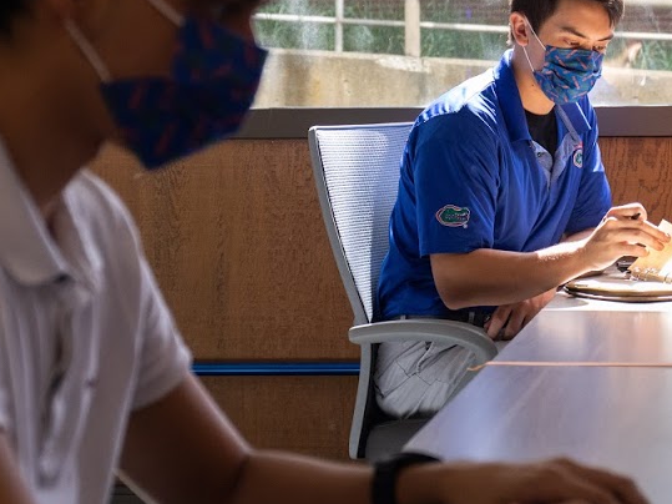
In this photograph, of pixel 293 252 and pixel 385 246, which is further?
pixel 293 252

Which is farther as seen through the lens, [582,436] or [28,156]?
[582,436]

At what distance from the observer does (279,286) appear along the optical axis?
11.7 ft

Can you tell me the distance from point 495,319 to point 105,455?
1660mm

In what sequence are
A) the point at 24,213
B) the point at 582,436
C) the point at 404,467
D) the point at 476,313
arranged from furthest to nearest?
1. the point at 476,313
2. the point at 582,436
3. the point at 404,467
4. the point at 24,213

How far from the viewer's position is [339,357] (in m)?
3.53

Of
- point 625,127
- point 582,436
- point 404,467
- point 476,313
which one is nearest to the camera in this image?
point 404,467

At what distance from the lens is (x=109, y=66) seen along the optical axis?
1.02 metres

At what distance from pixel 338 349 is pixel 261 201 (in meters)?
0.41

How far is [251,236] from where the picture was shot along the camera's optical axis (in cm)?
355

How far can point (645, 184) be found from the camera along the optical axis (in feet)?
11.0

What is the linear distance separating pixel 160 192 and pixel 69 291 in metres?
2.59

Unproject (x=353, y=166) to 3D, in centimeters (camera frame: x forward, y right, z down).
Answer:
(284, 4, -17)

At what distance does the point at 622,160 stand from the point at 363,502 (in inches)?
90.3

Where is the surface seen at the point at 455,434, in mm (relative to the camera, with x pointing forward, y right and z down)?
(1565, 132, 202)

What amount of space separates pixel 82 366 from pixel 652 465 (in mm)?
642

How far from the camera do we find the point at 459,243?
2715 millimetres

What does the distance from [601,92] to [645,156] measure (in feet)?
0.67

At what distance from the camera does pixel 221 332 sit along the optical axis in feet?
11.8

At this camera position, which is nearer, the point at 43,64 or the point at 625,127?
the point at 43,64

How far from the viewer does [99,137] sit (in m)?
1.06

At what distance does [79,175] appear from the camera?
44.2 inches

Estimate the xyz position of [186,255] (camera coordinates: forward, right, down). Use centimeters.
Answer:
(359, -37, 1)
